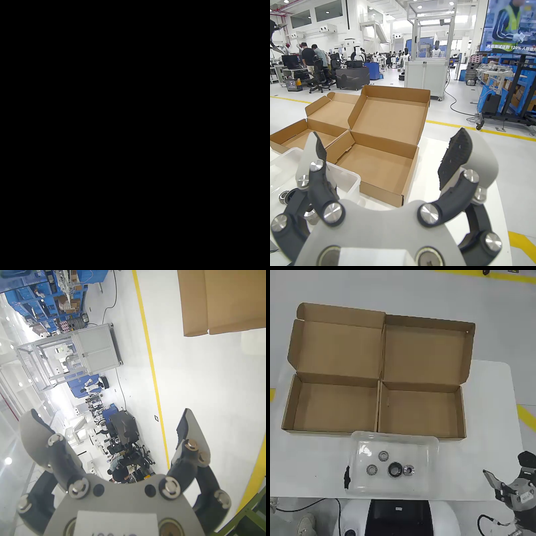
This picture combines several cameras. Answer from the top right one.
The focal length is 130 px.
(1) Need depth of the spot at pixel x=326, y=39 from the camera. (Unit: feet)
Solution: 16.4 feet
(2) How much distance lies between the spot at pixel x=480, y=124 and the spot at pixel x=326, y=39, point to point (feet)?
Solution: 22.3 feet
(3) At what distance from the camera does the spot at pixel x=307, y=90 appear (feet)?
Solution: 11.1 feet
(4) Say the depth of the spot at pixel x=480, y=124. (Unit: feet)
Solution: 6.6 feet
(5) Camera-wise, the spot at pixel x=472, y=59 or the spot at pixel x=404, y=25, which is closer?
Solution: The spot at pixel x=472, y=59
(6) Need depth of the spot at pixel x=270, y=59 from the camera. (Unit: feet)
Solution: 12.8 feet
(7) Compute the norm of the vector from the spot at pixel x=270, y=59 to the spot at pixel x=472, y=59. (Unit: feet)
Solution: 24.2 feet
